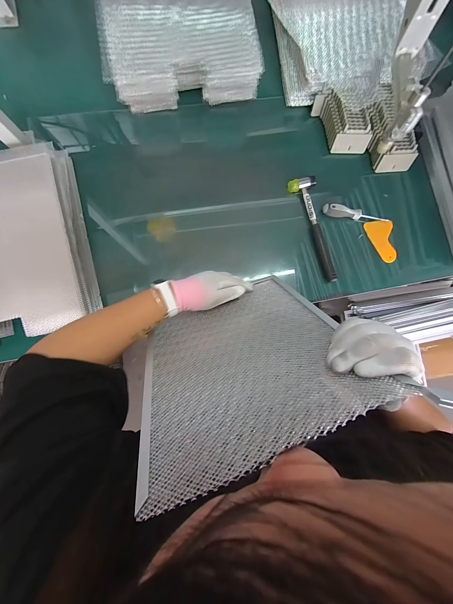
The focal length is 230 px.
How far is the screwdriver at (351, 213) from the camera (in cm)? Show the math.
Edge pixels: (322, 212), (389, 220)
Physical size parallel to the image plane: about 15.6 cm
Size in the image = sqrt((389 - 322)^2 + (220 - 212)^2) = 67 px
Distance from the camera = focal length * physical size / size in the image = 230 * 15.6 / 67 = 53.6 cm
